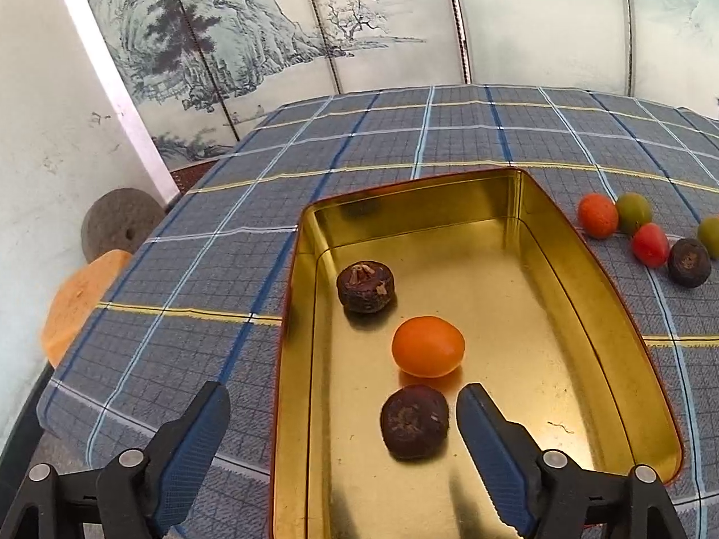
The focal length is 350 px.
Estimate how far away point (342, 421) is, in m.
0.189
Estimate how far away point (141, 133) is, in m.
1.404
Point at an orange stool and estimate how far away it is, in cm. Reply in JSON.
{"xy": [77, 298], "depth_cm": 69.5}
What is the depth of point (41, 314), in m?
1.063
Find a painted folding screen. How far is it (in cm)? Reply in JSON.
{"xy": [397, 8], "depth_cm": 74.5}
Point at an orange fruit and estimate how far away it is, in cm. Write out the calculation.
Position in the image: (427, 346)
Edge pixels: (391, 345), (464, 348)
Apparent size = √((464 - 391)² + (348 - 345)²) = 73 px
Physical size ≈ 4.0 cm
Depth = focal length × physical size / apparent size = 350 × 4.0 / 73 = 19.2 cm
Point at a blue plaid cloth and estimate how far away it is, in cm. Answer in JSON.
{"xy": [203, 270], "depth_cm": 32.6}
